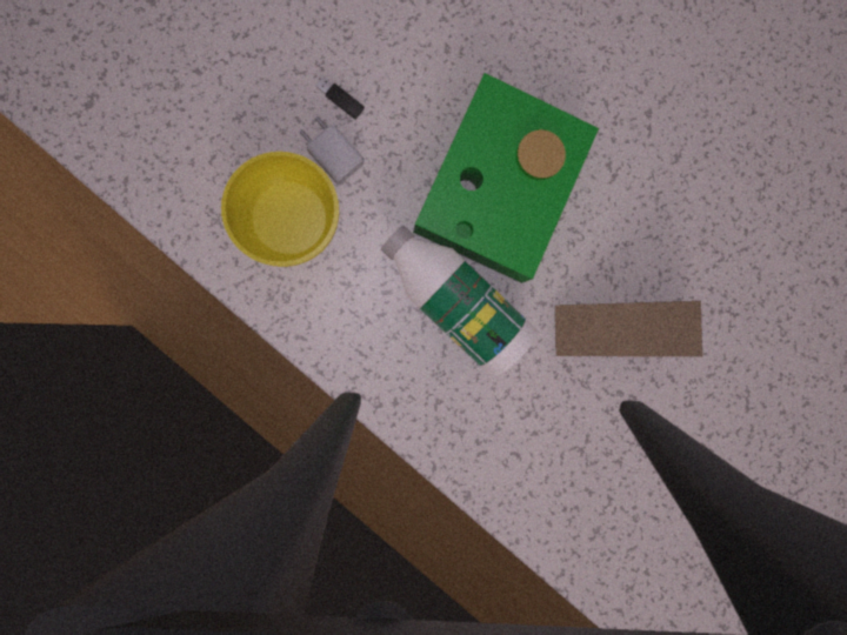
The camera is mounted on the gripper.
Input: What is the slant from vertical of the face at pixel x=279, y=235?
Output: 90 deg
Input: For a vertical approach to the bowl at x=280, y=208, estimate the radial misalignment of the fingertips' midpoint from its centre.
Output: 17 cm
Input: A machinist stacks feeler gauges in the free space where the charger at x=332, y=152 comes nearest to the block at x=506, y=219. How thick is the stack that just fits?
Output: 7 cm
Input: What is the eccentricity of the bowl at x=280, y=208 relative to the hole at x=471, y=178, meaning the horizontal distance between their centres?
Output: 17 cm
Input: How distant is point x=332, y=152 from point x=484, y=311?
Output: 20 cm
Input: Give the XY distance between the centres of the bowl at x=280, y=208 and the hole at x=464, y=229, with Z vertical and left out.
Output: 16 cm
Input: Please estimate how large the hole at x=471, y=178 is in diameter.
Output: 2 cm
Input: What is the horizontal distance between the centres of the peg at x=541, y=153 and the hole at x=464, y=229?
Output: 9 cm
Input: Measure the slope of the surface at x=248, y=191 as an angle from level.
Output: 61 deg
